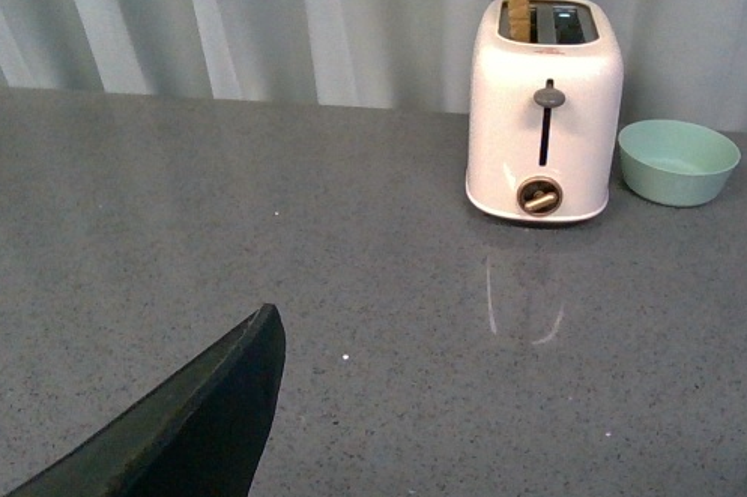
- What advance is still needed to bring the fingertips level with the toaster?
- I'd say 14.3 inches.
- What's the sideways correction so the jaws line up with the toaster?
- Something like 2.2 inches to the right.
